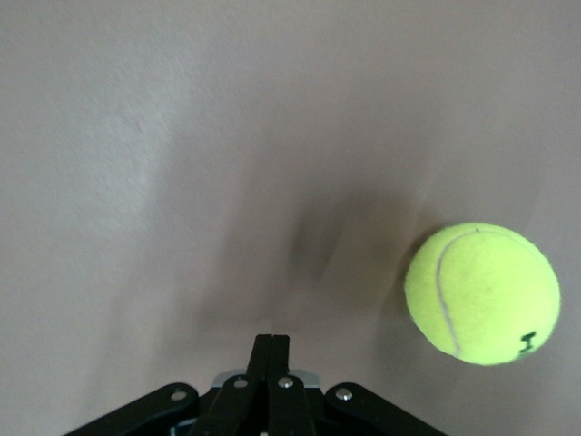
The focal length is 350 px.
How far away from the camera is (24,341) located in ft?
0.493

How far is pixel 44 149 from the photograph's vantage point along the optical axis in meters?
0.138

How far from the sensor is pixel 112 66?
0.448 feet

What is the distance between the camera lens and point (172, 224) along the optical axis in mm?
152

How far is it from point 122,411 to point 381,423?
74mm

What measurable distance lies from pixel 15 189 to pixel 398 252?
169 mm

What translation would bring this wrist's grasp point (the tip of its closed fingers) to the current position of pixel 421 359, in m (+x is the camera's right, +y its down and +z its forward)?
(0.080, 0.012, 0.025)

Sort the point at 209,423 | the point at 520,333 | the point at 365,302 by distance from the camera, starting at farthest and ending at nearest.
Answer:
the point at 365,302 > the point at 520,333 > the point at 209,423

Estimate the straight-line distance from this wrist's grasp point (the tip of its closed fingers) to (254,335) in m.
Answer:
0.012

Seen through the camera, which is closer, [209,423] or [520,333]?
[209,423]

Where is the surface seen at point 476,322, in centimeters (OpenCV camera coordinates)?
(7.2, 3.9, 13.8)

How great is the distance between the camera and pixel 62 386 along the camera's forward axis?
0.515ft

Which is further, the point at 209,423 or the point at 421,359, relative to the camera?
the point at 421,359

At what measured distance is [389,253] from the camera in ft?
0.571

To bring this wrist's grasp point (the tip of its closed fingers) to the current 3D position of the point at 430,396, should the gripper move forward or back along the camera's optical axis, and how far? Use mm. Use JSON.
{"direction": "forward", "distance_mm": 30}

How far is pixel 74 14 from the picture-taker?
131 millimetres

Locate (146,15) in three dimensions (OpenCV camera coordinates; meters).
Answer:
(-0.057, -0.080, 0.136)

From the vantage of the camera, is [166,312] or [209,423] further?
[166,312]

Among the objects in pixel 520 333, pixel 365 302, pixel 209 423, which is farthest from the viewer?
pixel 365 302

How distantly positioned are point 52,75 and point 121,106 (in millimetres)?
26

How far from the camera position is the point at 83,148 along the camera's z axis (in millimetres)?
140

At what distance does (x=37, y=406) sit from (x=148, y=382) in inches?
1.89

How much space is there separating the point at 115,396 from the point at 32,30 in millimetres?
156

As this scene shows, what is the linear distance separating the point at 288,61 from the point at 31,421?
0.196 meters

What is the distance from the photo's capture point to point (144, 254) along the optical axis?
0.500ft

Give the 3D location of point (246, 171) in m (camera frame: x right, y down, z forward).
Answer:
(-0.020, -0.022, 0.154)

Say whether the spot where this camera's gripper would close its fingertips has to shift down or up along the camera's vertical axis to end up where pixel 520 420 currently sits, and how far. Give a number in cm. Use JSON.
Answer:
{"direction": "down", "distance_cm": 5.5}
